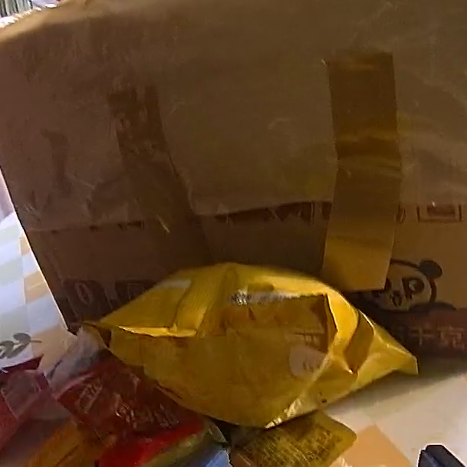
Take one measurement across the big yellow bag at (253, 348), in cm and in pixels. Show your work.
Real span ≈ 7.6 cm
Endpoints: (221, 263), (282, 421)
Span in pixels = √((282 - 221)² + (421 - 263)²) = 169 px
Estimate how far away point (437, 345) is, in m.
0.302
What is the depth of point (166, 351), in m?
0.237
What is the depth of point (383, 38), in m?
0.210
